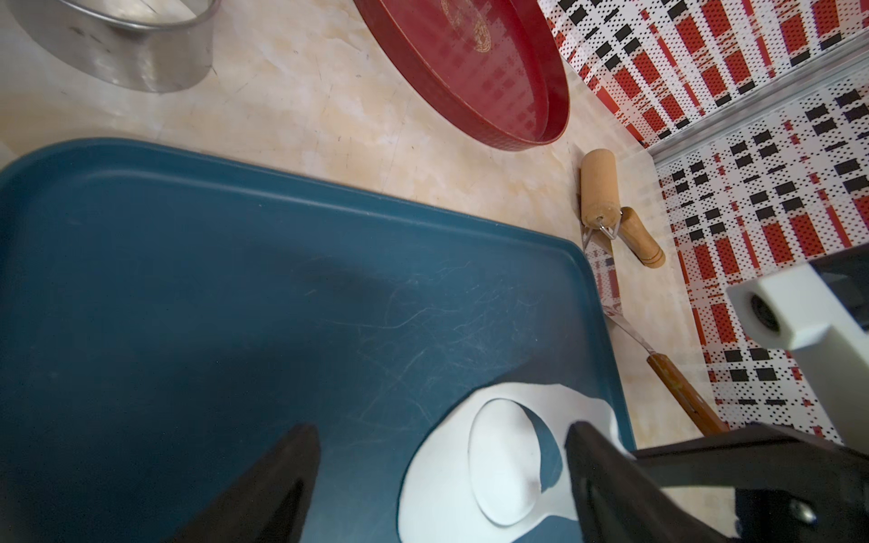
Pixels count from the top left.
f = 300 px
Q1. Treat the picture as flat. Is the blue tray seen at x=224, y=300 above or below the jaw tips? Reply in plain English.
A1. The blue tray seen at x=224, y=300 appears above the jaw tips in the picture.

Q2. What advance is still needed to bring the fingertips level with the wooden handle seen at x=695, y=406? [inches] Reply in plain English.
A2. The wooden handle seen at x=695, y=406 lies ahead of the gripper tips, along the gripper axis, by 4.6 in.

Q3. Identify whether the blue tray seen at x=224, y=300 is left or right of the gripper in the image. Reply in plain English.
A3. The side of the gripper that the blue tray seen at x=224, y=300 is on is the left.

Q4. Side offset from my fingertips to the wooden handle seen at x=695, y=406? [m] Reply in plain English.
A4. The lateral offset of the wooden handle seen at x=695, y=406 from the gripper fingertips is 0.216 m to the right.

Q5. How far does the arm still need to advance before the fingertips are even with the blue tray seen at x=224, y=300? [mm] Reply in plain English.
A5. The axial distance from the jaws to the blue tray seen at x=224, y=300 is 46 mm.

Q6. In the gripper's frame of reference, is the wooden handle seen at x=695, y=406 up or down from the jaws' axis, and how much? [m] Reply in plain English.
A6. For the arm to point straight at the wooden handle seen at x=695, y=406, its up/down shift in gripper coordinates is 0.125 m down.

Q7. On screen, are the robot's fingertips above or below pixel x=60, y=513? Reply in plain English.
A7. In the picture, the robot's fingertips are above pixel x=60, y=513.

